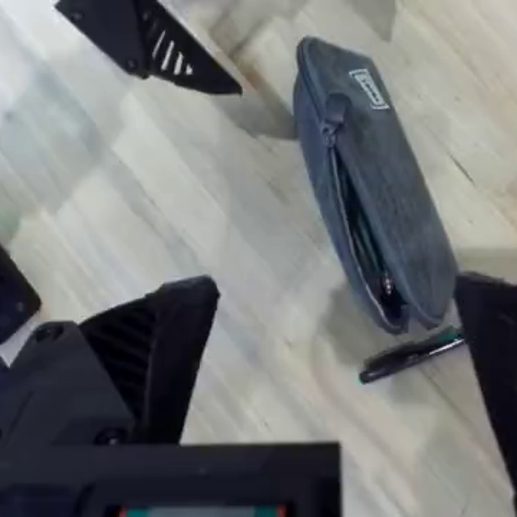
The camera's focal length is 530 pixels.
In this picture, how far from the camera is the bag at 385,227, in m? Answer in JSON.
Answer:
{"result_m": 0.365}
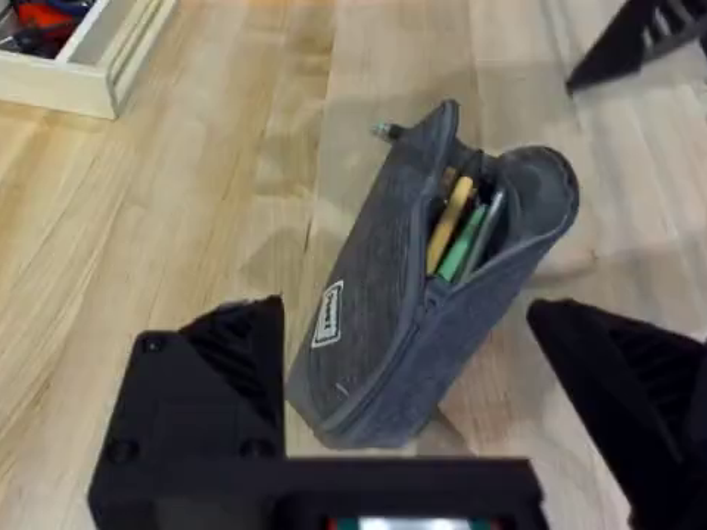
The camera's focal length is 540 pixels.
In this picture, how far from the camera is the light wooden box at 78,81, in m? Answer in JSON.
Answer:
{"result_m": 0.408}
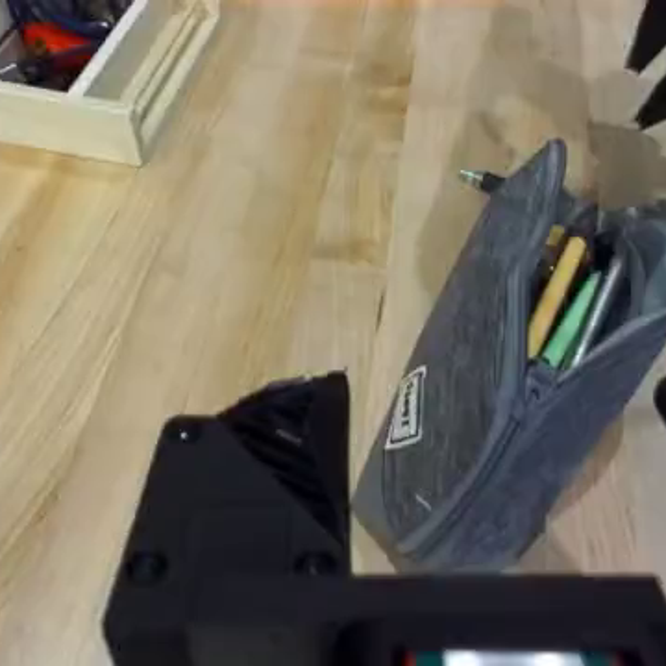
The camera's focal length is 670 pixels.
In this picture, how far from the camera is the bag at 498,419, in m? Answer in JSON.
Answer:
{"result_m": 0.252}
